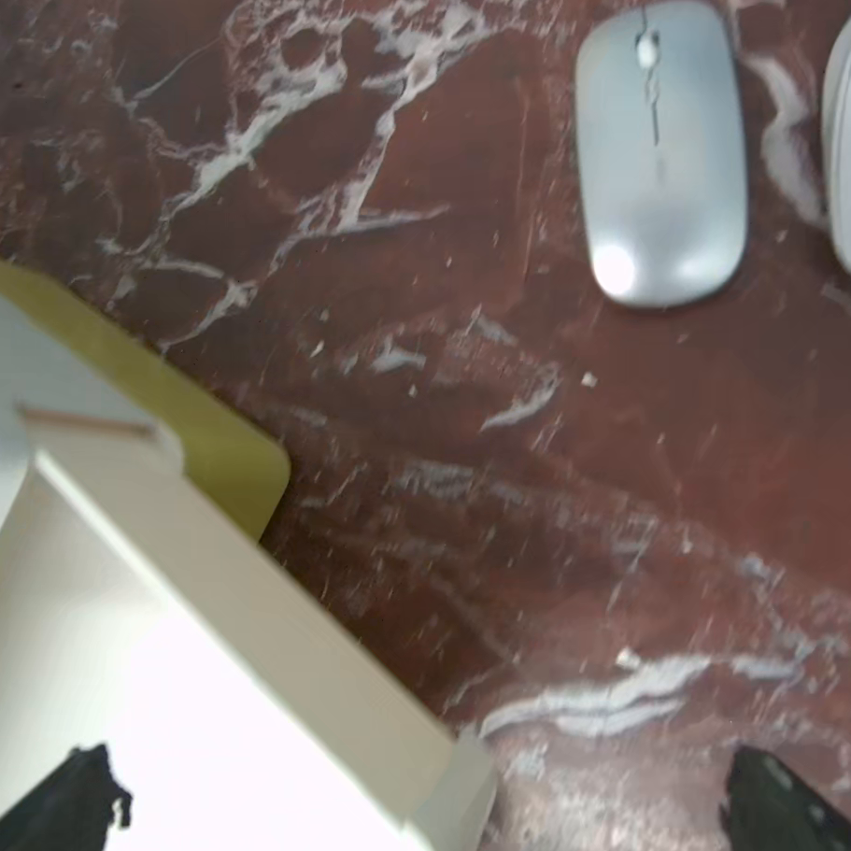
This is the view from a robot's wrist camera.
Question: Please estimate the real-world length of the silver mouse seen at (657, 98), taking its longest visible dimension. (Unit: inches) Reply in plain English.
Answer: Somewhere around 4.3 inches.

